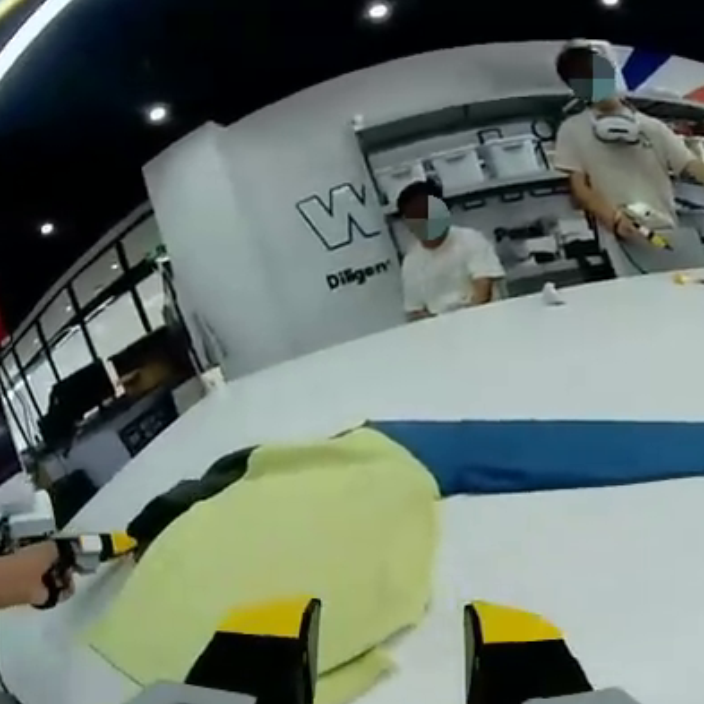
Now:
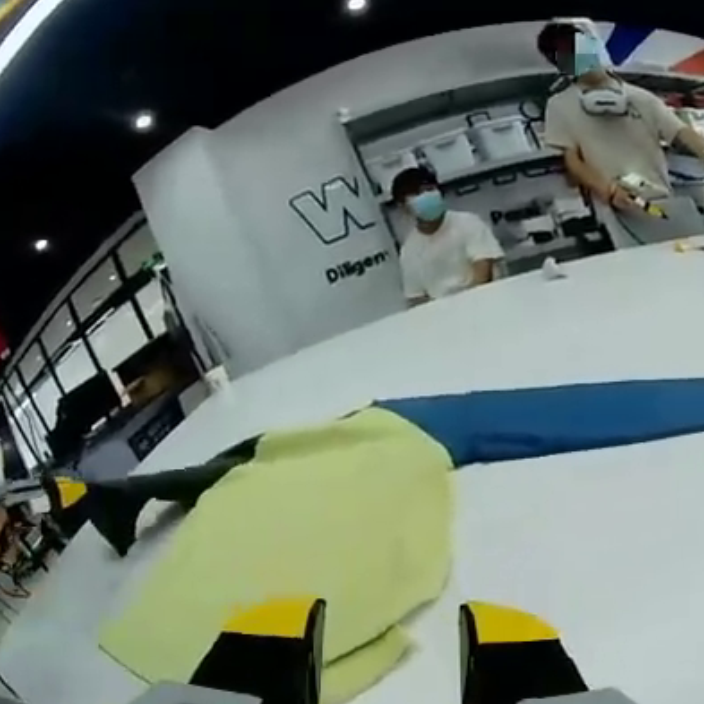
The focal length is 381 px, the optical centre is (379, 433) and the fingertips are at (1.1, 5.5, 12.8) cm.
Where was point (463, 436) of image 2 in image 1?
[451, 465]
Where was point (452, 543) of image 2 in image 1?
[435, 571]
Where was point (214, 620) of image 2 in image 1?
[206, 626]
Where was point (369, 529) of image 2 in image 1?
[356, 551]
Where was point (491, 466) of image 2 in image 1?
[477, 498]
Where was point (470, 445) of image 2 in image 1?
[457, 475]
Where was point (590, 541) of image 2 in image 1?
[566, 579]
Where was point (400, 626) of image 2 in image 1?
[380, 648]
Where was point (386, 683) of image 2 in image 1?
[365, 699]
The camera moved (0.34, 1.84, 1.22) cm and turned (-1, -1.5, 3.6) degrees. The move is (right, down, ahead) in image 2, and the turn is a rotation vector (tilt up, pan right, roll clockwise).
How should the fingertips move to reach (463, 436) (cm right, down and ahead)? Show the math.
In image 1: (451, 465)
Lens distortion: small
Without the rotation = (451, 465) rotated by (1, 1.5, -3.6) degrees = (463, 454)
Parallax in y = 454 - 436 = 18 px
Pixels from centre = 454 - 433 = 21 px
Depth = (focal length * move down - pixels from centre * move ahead) / parallax = (381 * 1.84 - 21 * 1.22) / 18 = (701.04 - 25.62) / 18 = 675.42 / 18 = 37.5 cm
Right of the camera ~ 8.4 cm
Down from the camera ~ 0.2 cm
From the fingertips = (right, down, depth) - fingertips = (8.4, 0.2, 37.5) - (1.1, 5.5, 12.8) = (7.3, -5.3, 24.7) cm
Between the fingers? no
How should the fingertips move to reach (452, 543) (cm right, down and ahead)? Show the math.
In image 1: (435, 571)
Lens distortion: too large to triangulate
Depth ~ 26.8 cm
Right of the camera ~ 5.4 cm
Down from the camera ~ 8.1 cm
From the fingertips = (right, down, depth) - fingertips = (5.4, 8.1, 26.8) - (1.1, 5.5, 12.8) = (4.3, 2.6, 14.0) cm
Between the fingers? no
